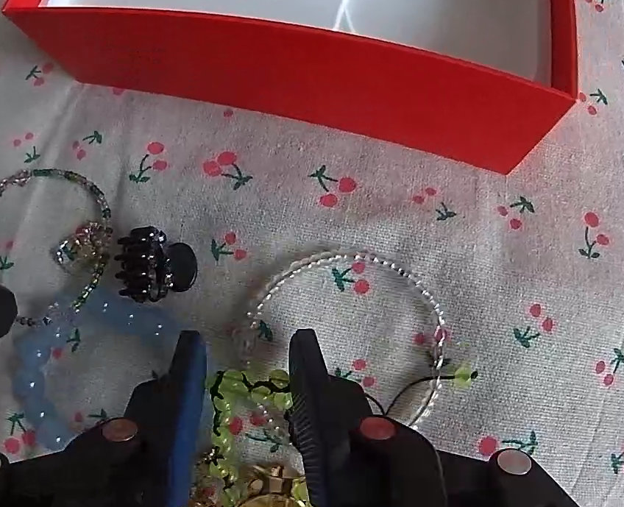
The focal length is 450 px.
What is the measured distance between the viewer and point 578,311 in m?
0.125

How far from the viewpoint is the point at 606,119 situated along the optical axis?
0.140 metres

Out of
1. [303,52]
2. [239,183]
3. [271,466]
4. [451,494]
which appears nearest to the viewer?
[451,494]

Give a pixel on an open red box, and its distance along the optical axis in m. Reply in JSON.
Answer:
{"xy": [307, 78], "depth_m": 0.112}

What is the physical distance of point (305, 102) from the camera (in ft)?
0.421

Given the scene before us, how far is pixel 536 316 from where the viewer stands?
0.125 m

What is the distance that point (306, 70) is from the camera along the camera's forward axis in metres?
0.107

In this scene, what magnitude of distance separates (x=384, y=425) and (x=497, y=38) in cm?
10.8

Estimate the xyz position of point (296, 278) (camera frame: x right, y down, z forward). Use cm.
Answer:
(-0.4, 0.7, 13.3)

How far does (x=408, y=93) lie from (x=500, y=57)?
36mm

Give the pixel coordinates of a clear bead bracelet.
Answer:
(350, 269)

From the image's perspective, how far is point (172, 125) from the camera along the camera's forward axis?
14.7cm

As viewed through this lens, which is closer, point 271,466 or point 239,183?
point 271,466

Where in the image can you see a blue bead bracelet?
(42,373)

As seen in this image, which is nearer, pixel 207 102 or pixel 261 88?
pixel 261 88

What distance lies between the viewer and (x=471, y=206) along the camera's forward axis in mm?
136

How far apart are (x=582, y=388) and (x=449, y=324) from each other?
0.050 metres

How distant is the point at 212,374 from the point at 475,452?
3.22 inches

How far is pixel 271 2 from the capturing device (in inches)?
4.64

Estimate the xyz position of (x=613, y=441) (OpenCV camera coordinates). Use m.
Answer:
(0.098, 0.060, 0.113)
